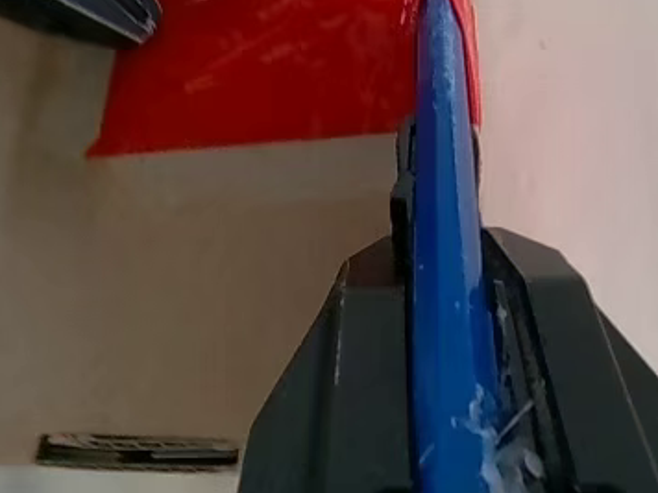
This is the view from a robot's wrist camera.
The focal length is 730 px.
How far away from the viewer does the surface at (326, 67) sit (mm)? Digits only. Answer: 116
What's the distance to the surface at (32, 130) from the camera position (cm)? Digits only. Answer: 12.5
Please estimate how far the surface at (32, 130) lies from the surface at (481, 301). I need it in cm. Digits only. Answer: 8.8
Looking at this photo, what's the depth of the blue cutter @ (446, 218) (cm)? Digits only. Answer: 7.4
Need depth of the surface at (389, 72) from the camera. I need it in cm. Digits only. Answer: 11.3
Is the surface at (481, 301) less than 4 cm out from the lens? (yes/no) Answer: No.
